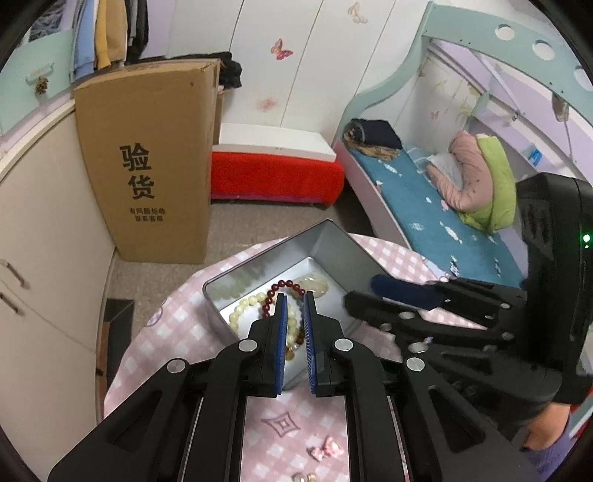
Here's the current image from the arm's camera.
point (224, 197) depth value (centimetres) ... 121
point (446, 257) distance from viewpoint (centimetres) ... 84
estimated 3D distance, point (398, 191) to point (467, 200) (centimetres) ... 51
